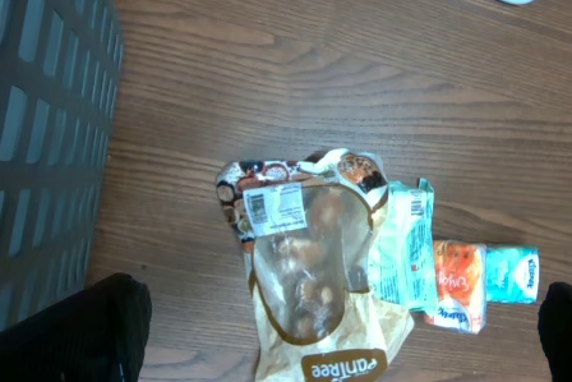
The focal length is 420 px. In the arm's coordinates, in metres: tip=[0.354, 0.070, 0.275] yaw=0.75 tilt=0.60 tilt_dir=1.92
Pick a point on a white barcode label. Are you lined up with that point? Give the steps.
White barcode label: at (272, 203)
Going straight down, the gripper lands at: (258, 221)
Gap right in the picture ≈ 0.010 m
Gap up in the picture ≈ 0.015 m
Picture right, in the arm's axes = (cos(yaw), sin(yaw)) = (cos(0.75), sin(0.75)) = (0.732, 0.682)
Picture up, in the arm's axes = (-sin(yaw), cos(yaw)) = (-0.682, 0.732)
Move = gap right * picture right + gap up * picture up = 0.010 * (0.732, 0.682) + 0.015 * (-0.682, 0.732) = (-0.003, 0.018) m
Goal = tip + move = (0.354, 0.070) + (-0.003, 0.018) = (0.351, 0.088) m
Distance to move = sqrt((-0.003)^2 + 0.018^2) = 0.018 m
Lined up (within 0.02 m)? 0.018 < 0.02, so yes
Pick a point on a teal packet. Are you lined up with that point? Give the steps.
Teal packet: at (511, 268)
Going straight down, the gripper lands at: (258, 221)
Gap right in the picture ≈ 0.242 m
Gap up in the picture ≈ -0.047 m
Picture right, in the arm's axes = (cos(yaw), sin(yaw)) = (cos(0.75), sin(0.75)) = (0.732, 0.682)
Picture up, in the arm's axes = (-sin(yaw), cos(yaw)) = (-0.682, 0.732)
Move = gap right * picture right + gap up * picture up = 0.242 * (0.732, 0.682) + (-0.047) * (-0.682, 0.732) = (0.209, 0.131) m
Goal = tip + move = (0.354, 0.070) + (0.209, 0.131) = (0.563, 0.201) m
Distance to move = sqrt(0.209^2 + 0.131^2) = 0.247 m
Lined up (within 0.02 m)? 0.247 >= 0.02, so no
